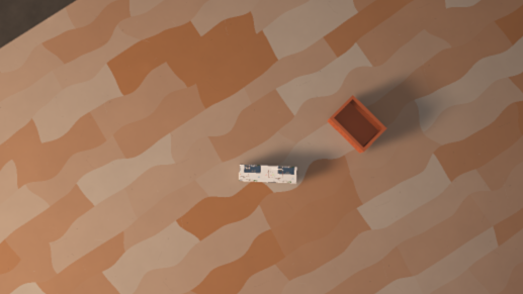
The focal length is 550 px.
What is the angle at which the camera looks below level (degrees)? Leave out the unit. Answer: 86
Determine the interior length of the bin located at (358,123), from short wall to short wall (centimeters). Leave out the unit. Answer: 6.4
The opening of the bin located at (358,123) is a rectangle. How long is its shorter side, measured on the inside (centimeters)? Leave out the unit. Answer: 4.1
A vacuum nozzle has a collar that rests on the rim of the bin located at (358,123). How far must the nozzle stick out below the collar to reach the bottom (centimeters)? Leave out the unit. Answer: 3.6
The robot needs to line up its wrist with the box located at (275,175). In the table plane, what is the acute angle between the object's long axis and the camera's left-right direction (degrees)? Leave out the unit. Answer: 3
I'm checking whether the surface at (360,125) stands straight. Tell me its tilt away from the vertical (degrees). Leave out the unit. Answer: 90
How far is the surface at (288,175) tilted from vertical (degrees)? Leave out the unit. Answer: 90
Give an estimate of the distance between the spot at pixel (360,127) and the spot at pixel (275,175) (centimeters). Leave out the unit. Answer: 15.7
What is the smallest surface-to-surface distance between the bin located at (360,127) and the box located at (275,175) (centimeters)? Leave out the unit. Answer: 8.7
